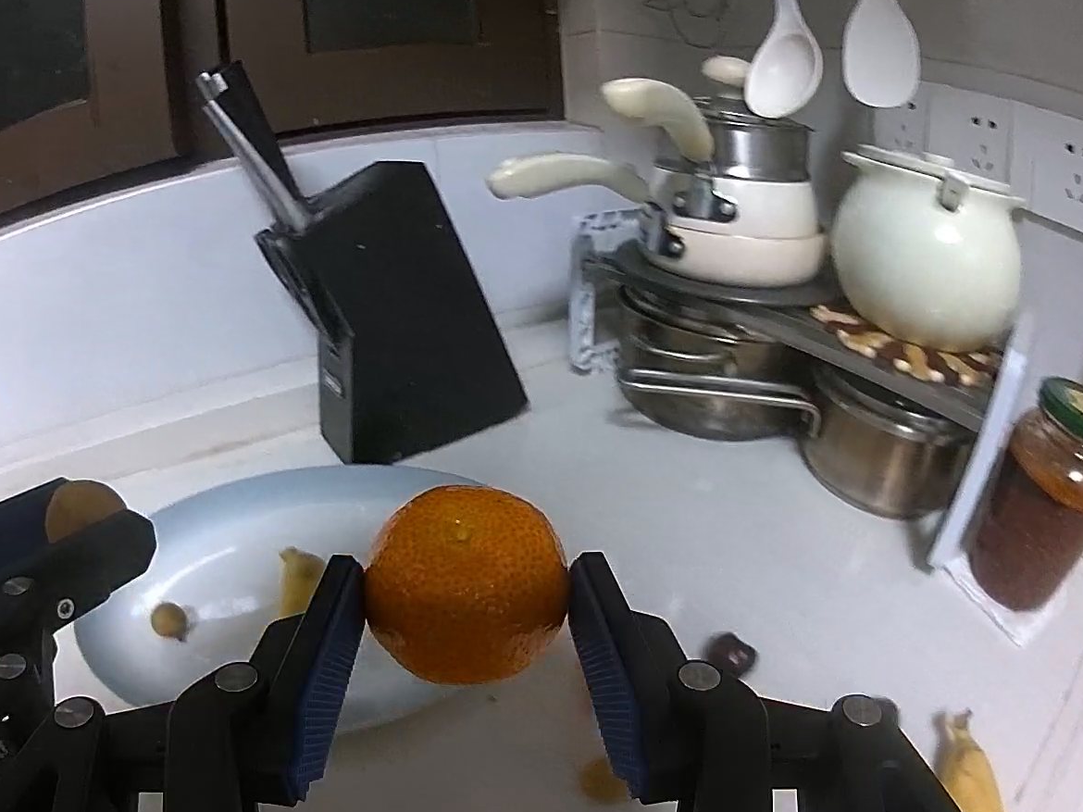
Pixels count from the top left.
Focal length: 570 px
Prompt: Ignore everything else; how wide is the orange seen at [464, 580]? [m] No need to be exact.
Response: 0.04

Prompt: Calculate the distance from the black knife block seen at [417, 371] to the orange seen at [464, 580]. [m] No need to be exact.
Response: 0.34

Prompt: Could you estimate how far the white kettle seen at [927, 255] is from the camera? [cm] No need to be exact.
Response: 27

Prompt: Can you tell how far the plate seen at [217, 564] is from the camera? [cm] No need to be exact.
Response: 36

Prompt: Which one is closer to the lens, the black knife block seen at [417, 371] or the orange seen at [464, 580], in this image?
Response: orange

